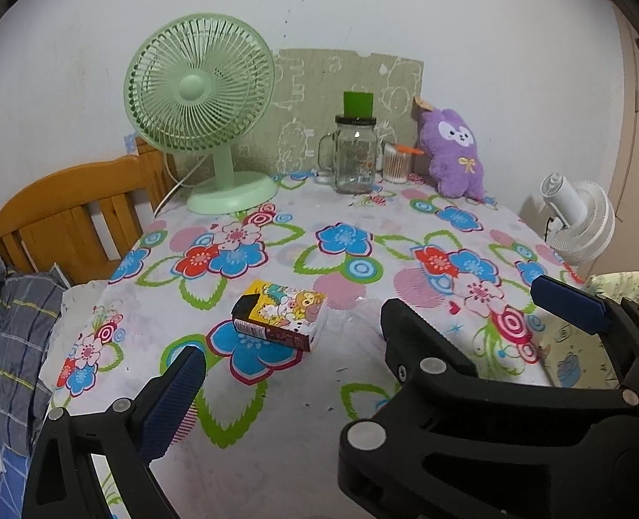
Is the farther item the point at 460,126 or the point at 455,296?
the point at 460,126

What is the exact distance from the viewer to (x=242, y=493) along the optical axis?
0.116m

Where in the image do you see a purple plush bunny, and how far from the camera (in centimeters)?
(455, 159), 46.4 centimeters

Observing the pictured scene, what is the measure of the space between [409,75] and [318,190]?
1.136ft

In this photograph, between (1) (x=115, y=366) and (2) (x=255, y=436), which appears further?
(1) (x=115, y=366)

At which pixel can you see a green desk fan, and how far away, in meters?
[205, 111], 0.291 meters

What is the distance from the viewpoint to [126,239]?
570 mm

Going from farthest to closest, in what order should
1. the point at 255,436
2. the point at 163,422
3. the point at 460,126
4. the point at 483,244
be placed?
1. the point at 460,126
2. the point at 483,244
3. the point at 255,436
4. the point at 163,422

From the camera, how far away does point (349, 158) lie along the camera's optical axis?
1.435 ft

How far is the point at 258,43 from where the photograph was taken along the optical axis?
10.34 inches

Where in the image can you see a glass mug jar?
[354, 155]

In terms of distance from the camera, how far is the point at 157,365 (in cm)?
19.0

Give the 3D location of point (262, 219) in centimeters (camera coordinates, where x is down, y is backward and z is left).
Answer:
(-6.0, -40.0, 8.7)

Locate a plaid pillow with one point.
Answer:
[8,330]

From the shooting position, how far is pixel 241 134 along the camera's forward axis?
351 mm

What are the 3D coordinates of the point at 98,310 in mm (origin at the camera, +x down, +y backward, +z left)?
(56, -237, 262)

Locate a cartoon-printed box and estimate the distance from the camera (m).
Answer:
(280, 317), 0.214 m

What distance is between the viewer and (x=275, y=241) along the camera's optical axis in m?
0.349

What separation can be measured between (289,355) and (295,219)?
0.772ft

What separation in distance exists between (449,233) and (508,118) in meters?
0.502

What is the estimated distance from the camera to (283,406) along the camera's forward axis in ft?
0.563

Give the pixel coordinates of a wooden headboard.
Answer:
(69, 221)
